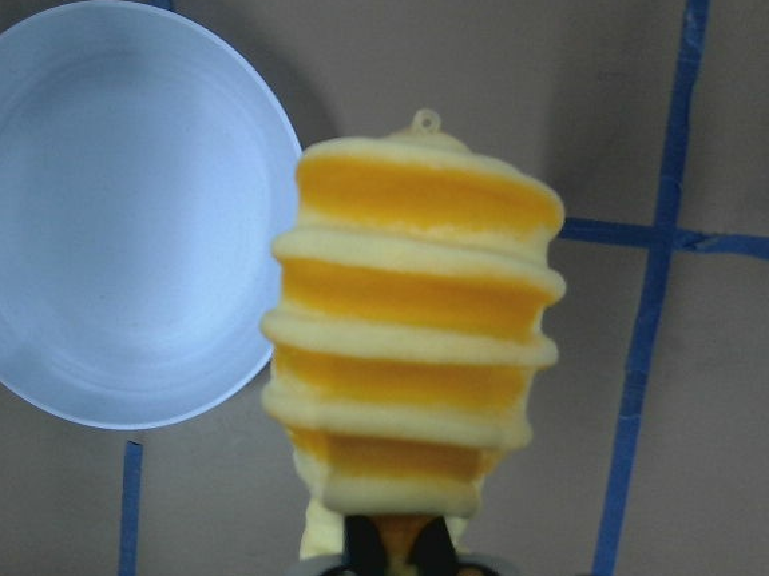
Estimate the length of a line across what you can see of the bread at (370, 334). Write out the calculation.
Physical size ≈ 6.0 cm
Edge pixels: (265, 334), (544, 334)
Size in the image = 544 - 265 = 279 px
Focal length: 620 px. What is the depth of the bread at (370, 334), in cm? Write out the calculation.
Depth = focal length * physical size / size in the image = 620 * 6.0 / 279 = 13.3 cm
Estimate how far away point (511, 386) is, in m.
0.132
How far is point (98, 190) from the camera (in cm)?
31.7
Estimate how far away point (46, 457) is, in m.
0.345
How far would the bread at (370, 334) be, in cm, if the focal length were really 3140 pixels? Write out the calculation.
Depth = focal length * physical size / size in the image = 3140 * 6.0 / 279 = 67.5 cm
